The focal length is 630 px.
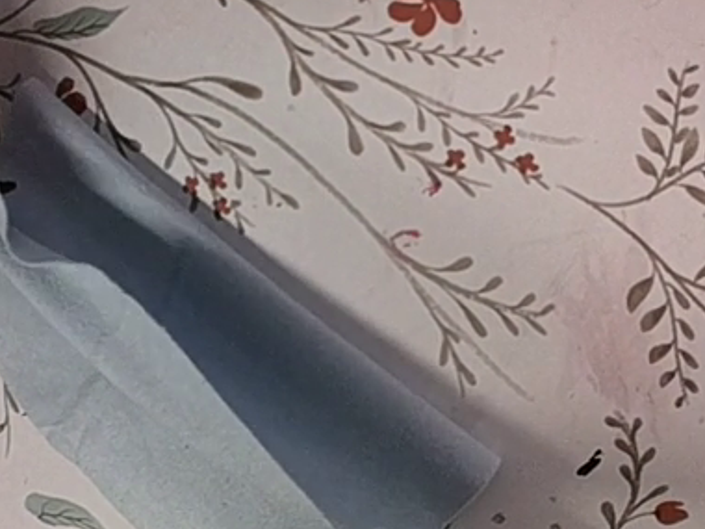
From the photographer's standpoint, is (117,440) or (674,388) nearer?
(674,388)

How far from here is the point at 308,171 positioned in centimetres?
12.3

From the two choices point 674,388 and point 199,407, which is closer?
point 674,388

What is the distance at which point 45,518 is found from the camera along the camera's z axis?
5.65 inches

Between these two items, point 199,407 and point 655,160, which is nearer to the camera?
point 655,160

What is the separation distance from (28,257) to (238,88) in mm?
63

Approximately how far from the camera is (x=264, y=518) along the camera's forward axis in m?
0.13

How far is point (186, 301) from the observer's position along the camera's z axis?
12.9 centimetres

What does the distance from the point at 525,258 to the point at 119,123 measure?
0.301ft

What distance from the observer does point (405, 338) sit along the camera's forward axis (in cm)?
11.9

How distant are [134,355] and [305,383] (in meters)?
0.04

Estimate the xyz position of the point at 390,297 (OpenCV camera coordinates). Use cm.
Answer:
(0.7, 0.6, 11.9)

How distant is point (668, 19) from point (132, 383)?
0.441 ft

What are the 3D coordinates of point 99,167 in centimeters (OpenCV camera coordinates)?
(-5.7, -2.1, 13.3)

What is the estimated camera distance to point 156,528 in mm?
135

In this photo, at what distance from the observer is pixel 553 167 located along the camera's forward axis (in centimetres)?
11.1

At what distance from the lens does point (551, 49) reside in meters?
0.11

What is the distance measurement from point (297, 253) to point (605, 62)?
0.229ft

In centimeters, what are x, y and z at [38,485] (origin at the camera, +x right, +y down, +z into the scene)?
(-8.1, 5.8, 14.4)

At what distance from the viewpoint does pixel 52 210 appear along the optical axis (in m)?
0.14

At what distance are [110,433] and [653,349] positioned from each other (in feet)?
0.39
